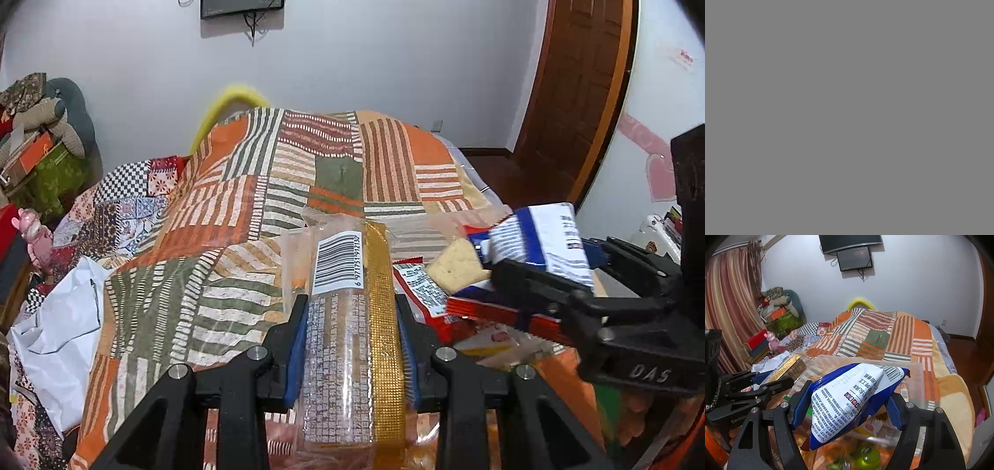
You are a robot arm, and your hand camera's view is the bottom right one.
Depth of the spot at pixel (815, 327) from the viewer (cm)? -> about 98.7 cm
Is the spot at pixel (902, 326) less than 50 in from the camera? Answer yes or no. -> yes
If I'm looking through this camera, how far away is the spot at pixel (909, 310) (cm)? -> about 122.1 cm
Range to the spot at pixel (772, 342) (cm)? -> about 89.9 cm
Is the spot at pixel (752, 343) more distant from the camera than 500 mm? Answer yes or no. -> yes
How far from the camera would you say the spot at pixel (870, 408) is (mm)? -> about 87 mm
